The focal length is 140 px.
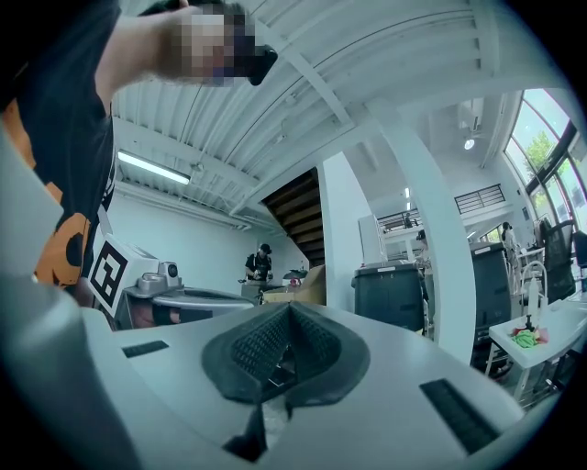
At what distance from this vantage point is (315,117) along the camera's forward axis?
1.291 metres

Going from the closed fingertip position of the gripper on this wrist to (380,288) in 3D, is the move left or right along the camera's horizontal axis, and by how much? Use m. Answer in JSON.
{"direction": "right", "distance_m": 0.690}

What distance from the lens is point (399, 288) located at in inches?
33.21

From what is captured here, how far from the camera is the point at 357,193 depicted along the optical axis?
263.4cm

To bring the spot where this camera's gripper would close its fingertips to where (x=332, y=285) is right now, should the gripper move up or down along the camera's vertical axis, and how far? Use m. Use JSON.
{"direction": "down", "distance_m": 0.421}

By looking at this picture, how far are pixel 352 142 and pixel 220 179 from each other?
2.199 meters

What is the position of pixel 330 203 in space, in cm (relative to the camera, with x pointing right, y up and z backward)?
(42.0, 32.2, -145.7)

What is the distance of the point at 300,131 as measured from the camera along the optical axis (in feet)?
4.852

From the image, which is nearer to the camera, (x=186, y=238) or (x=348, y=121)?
(x=348, y=121)

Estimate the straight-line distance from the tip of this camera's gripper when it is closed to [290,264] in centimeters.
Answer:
434.0

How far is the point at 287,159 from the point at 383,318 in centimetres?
202.0

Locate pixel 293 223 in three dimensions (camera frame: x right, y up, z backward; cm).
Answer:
(4.0, 19.6, -289.0)

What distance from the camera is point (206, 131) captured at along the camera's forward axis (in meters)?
1.357

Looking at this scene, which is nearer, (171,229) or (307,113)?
(307,113)

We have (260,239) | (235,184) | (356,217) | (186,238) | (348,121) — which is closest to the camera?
(348,121)

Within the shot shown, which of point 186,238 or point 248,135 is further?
point 186,238

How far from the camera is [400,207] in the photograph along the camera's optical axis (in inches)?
201.42

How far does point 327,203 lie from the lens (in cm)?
144.4

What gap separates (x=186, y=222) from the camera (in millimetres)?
2751

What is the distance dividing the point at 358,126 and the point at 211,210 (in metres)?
3.224

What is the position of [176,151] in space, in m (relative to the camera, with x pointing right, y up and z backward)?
(-1.584, 1.112, -1.405)

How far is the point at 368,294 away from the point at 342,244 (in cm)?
60.5

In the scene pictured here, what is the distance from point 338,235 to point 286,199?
1459 mm

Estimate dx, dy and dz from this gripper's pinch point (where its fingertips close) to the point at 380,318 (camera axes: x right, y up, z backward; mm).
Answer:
(678, -603, -742)

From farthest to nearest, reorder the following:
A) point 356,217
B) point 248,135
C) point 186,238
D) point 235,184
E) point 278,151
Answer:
point 186,238 → point 235,184 → point 356,217 → point 278,151 → point 248,135

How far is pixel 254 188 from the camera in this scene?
2260mm

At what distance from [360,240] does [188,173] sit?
3.149m
